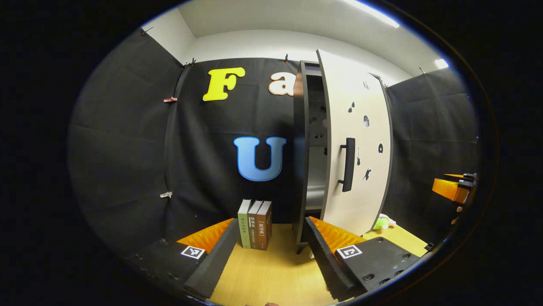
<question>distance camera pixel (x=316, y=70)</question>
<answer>44.8 centimetres</answer>
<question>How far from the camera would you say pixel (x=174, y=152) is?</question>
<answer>70.9 centimetres</answer>
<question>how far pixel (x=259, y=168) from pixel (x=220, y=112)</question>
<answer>46.4 centimetres</answer>
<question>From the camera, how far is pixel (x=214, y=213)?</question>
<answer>78.9 centimetres</answer>
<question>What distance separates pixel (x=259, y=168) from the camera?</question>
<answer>82.4 centimetres</answer>
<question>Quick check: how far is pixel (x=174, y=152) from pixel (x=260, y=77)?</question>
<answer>78.6 centimetres</answer>
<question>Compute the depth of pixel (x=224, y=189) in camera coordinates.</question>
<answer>80.2 centimetres</answer>
